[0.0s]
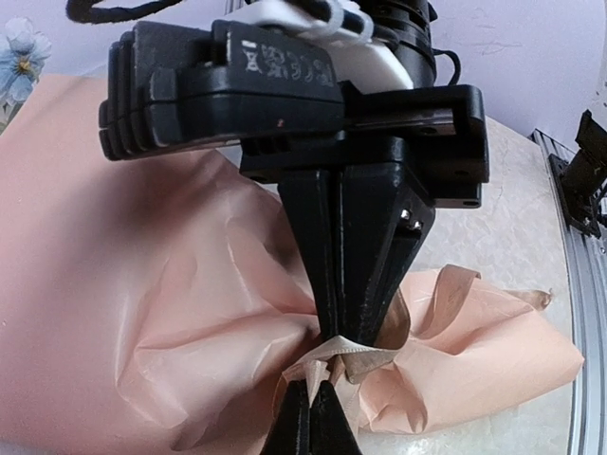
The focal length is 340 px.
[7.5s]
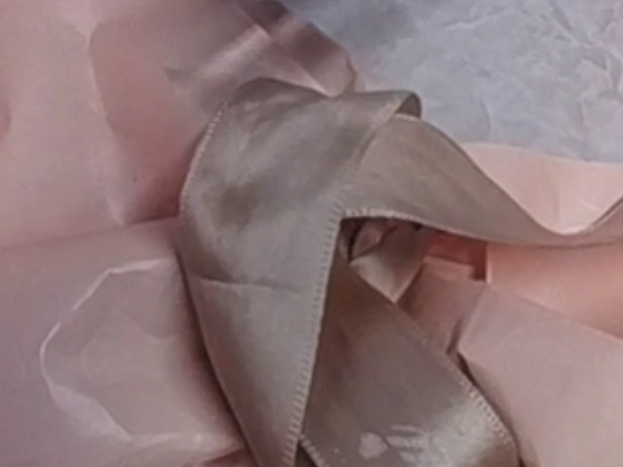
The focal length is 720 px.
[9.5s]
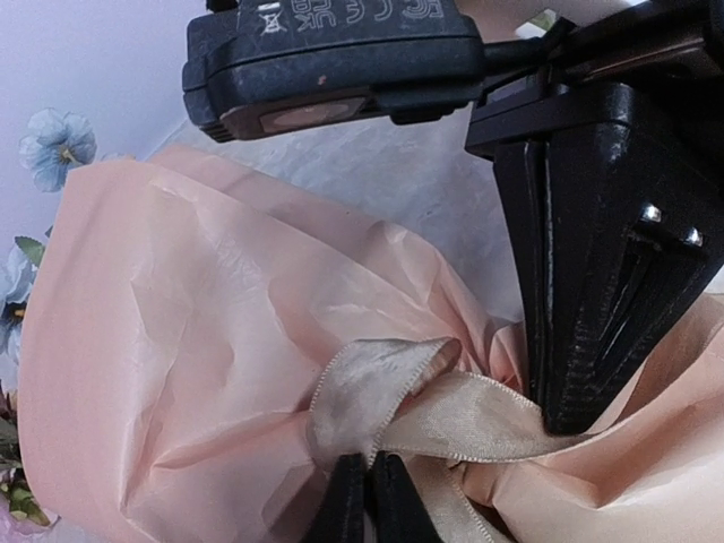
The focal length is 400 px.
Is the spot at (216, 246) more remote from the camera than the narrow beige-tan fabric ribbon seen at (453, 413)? yes
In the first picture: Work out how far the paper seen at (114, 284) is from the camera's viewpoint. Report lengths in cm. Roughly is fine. Approximately 11 cm.
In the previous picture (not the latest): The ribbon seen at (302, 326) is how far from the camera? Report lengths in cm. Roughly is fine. Somewhere near 10 cm.
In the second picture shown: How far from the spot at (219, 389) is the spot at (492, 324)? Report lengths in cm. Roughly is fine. About 4 cm apart.
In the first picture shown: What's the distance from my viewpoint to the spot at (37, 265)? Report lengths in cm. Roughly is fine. It's roughly 10 cm from the lens.
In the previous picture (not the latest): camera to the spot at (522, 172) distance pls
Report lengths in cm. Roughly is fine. 16 cm.
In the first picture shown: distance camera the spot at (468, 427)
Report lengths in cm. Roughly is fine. About 17 cm from the camera.
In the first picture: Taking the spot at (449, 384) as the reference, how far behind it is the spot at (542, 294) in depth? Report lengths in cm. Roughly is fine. Looks like 12 cm.
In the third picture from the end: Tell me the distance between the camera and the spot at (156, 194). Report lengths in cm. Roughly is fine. Roughly 13 cm.
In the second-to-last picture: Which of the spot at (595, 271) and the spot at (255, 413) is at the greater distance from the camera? the spot at (595, 271)
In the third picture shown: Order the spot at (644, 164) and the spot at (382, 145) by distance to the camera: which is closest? The spot at (644, 164) is nearer.
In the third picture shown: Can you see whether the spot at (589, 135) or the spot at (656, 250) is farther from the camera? It's the spot at (656, 250).
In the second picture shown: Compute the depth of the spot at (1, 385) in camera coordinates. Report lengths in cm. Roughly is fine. 10 cm, roughly.
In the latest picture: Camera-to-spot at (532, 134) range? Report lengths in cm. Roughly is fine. Depth: 9 cm.
